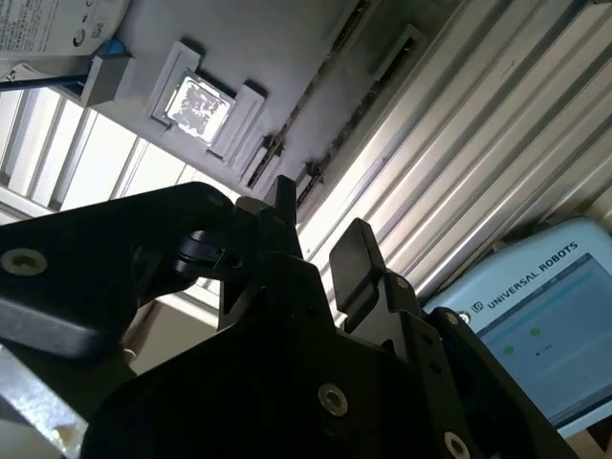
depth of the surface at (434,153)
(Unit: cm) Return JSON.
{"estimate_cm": 28.3}
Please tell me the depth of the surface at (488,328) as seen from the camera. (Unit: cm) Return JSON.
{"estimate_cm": 32.2}
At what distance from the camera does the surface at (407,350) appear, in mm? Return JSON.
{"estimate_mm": 84}
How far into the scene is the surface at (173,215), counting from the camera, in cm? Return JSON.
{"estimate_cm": 9.4}
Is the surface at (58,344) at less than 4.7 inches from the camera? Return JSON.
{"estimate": true}
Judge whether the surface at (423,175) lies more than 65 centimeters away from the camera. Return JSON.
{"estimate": false}
